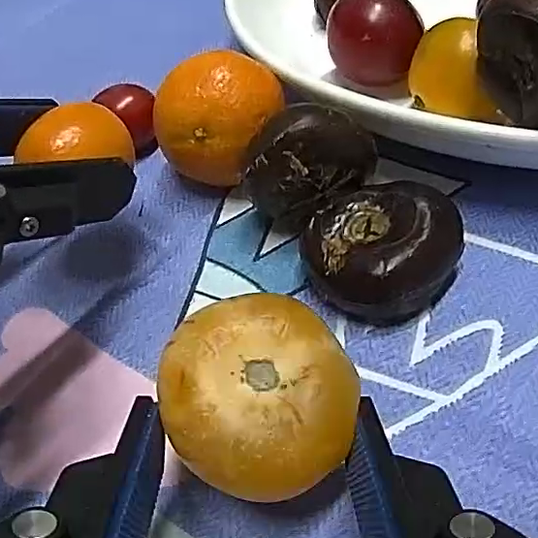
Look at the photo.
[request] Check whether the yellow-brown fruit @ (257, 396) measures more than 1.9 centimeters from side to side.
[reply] yes
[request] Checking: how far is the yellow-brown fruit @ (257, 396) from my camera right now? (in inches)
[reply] around 4.3 inches
